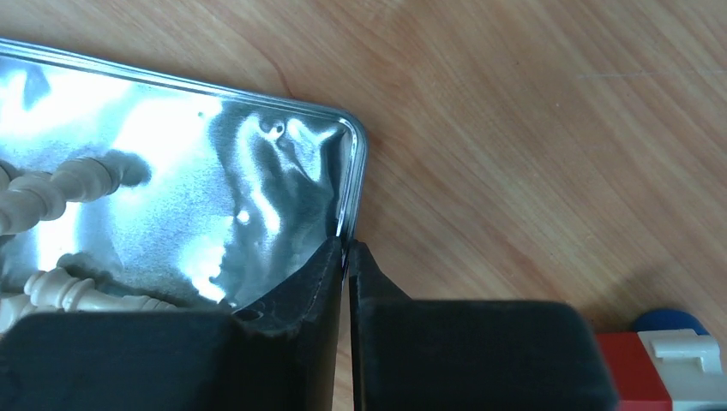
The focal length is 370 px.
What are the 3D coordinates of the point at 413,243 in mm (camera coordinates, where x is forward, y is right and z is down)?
(152, 22, 17)

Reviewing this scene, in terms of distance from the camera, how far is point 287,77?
0.126 m

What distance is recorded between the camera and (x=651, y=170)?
0.137 m

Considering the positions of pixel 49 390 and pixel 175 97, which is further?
pixel 175 97

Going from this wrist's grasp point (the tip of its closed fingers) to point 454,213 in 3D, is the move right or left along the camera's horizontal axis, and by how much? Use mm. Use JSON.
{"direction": "right", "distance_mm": 44}

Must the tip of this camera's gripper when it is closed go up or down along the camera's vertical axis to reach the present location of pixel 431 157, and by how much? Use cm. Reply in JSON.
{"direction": "up", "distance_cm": 3.5}

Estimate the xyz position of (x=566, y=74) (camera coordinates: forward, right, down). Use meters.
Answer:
(0.124, 0.070, -0.044)

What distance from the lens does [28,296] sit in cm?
15.3

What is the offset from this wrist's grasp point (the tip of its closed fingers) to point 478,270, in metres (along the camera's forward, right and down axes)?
(0.007, 0.057, 0.010)

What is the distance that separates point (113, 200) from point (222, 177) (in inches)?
1.79

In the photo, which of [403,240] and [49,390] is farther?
[403,240]

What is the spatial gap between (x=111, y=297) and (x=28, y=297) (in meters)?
0.035

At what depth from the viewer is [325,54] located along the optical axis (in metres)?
0.123

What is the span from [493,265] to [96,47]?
0.169m

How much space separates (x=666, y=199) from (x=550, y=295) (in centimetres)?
5.8

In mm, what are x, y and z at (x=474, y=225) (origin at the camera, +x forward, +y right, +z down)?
(148, 46, 9)

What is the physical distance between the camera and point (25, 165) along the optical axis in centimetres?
13.7

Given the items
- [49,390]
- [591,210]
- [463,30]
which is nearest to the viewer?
[49,390]

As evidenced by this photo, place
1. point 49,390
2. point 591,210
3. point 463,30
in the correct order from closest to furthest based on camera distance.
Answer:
point 49,390 < point 463,30 < point 591,210

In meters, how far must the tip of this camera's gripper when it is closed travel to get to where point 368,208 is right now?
0.019

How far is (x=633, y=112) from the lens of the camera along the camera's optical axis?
129mm

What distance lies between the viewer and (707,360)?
0.422ft

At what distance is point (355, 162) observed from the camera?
0.439 feet

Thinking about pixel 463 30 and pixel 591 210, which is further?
pixel 591 210

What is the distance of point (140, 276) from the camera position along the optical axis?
15.4 centimetres

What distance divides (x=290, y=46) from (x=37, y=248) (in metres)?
0.133

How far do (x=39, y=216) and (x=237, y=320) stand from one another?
0.126m
